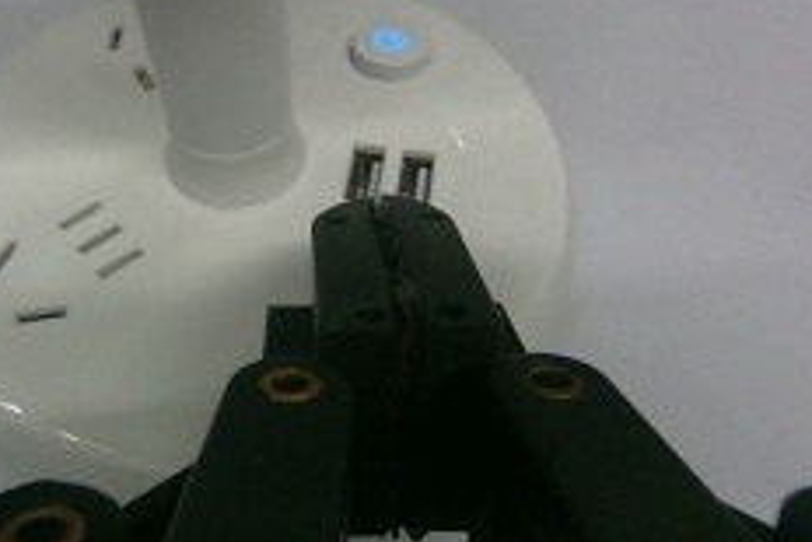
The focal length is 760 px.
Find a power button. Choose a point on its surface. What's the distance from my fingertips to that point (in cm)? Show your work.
Where the fingertips would meet: at (369, 288), depth ≈ 11.4 cm
Power button: at (390, 43), depth ≈ 14.9 cm
Forward = object depth - fingertip depth = 14.9 - 11.4 = 3.5 cm
Right of the fingertips ≈ 0.7 cm
Down from the fingertips ≈ -4.6 cm
Straight-line distance = sqrt(forward^2 + right^2 + down^2) = sqrt(3.5^2 + 0.7^2 + (-4.6)^2) = 5.8 cm
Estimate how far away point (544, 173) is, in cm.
13.2
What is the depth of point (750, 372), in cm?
14.0
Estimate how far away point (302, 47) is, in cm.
15.1
